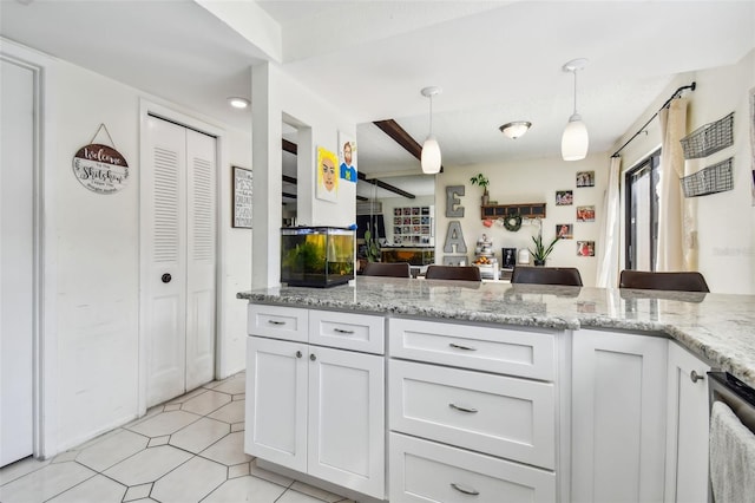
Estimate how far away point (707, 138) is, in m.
2.014
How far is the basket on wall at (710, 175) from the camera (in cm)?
200.8
